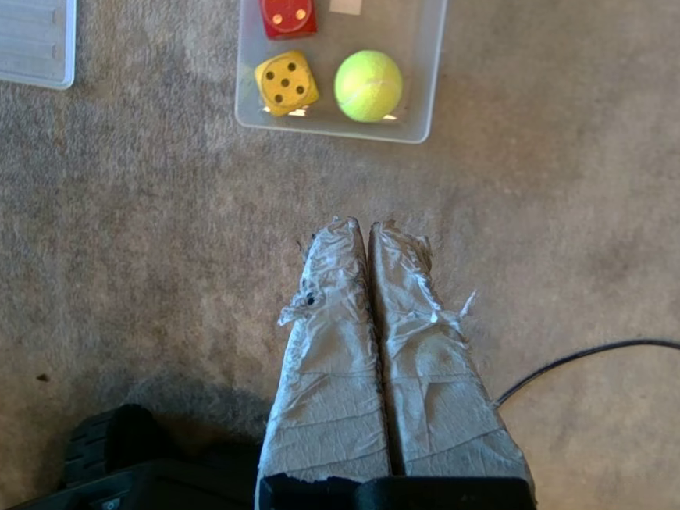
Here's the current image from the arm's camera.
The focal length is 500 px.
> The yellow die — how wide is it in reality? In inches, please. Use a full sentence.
The width across the yellow die works out to 2.0 in.
